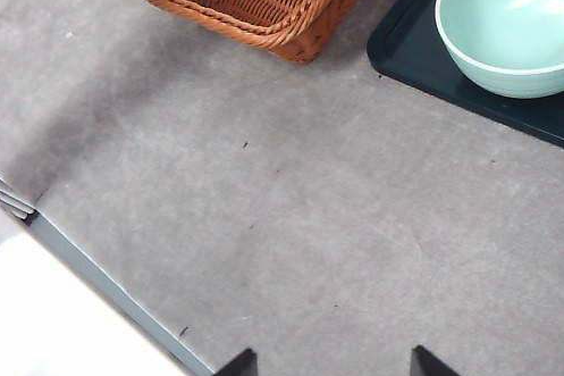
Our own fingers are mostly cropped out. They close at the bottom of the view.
**Is the basket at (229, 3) within a radius of 21 cm around the gripper fingertips?
[A] No
[B] Yes**
A

**Is the teal bowl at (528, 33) within a radius of 80 cm around the gripper fingertips?
[A] No
[B] Yes**
B

